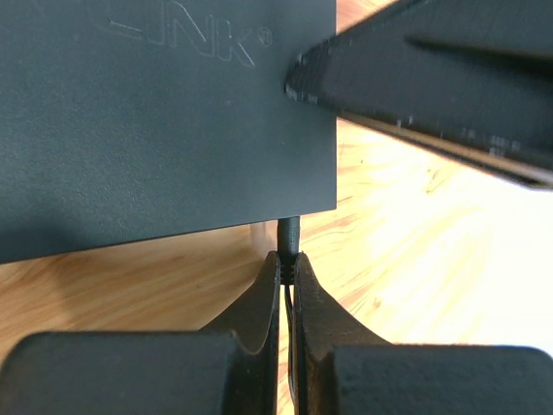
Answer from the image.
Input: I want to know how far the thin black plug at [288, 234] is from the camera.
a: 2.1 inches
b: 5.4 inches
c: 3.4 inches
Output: b
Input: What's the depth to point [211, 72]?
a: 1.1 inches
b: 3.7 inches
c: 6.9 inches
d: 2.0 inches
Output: b
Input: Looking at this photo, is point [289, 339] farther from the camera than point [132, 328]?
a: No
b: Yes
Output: a
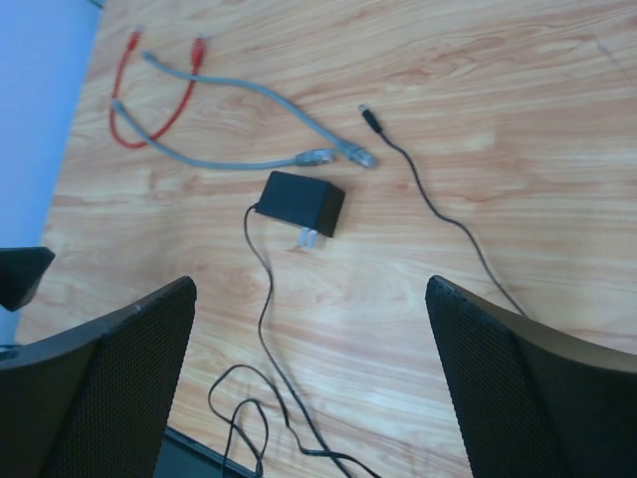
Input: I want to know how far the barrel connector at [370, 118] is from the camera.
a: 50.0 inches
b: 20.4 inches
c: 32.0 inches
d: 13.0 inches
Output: d
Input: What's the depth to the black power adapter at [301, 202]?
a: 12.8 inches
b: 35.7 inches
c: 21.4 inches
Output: a
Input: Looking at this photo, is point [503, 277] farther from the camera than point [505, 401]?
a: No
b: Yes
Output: b
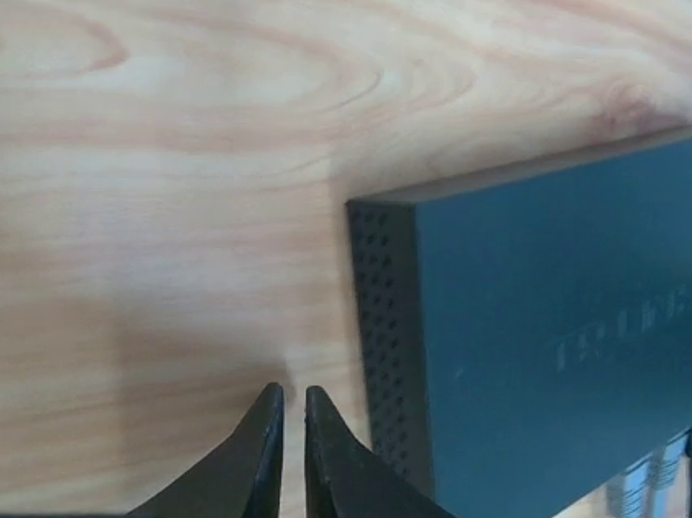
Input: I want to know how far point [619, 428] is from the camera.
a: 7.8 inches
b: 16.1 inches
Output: a
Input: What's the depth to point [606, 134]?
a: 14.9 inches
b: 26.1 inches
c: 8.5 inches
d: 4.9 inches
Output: c
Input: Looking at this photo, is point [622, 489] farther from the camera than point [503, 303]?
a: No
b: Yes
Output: b
